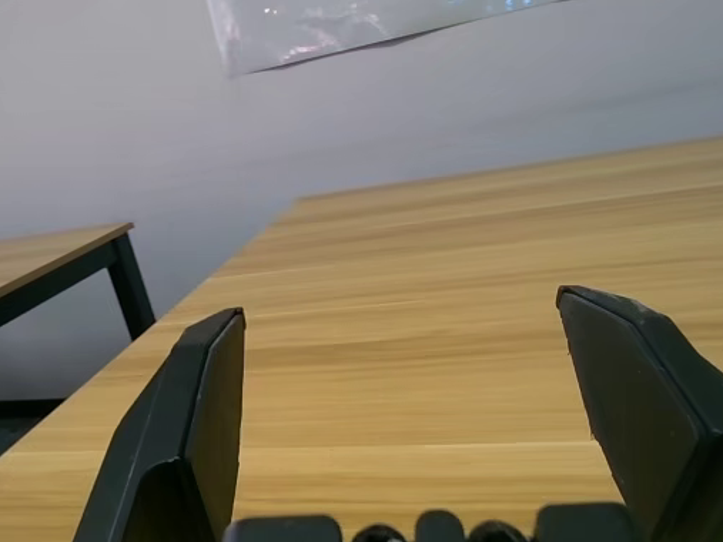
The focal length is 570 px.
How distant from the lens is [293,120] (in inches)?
47.30

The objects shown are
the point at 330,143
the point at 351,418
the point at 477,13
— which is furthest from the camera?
the point at 330,143

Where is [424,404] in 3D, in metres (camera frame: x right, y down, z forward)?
(0.033, 0.070, 0.297)

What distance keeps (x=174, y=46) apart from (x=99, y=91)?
0.234 meters

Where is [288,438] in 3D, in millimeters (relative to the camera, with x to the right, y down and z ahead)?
(-38, 87, 289)

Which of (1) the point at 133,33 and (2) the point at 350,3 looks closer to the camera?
(2) the point at 350,3

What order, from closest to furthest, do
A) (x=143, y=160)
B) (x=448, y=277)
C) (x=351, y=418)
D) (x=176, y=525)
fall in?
(x=176, y=525), (x=351, y=418), (x=448, y=277), (x=143, y=160)

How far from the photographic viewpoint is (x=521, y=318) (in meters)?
0.373

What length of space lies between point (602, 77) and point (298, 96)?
57.8 cm

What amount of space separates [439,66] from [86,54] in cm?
80.1

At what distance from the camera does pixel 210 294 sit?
1.754 ft

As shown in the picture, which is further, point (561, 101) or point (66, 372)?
point (66, 372)

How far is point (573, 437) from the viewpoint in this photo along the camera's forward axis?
248 millimetres

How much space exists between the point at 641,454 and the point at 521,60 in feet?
3.515

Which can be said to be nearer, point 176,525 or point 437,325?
point 176,525

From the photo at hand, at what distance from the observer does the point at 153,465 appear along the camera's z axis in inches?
2.90

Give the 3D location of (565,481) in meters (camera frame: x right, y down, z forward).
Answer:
(0.081, 0.083, 0.223)

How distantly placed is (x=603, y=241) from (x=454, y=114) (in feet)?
2.260

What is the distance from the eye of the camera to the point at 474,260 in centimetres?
49.8

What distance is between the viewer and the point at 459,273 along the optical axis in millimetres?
474

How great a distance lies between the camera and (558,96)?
1052mm

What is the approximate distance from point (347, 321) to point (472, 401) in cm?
14.9

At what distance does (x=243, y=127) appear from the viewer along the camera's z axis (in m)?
1.238
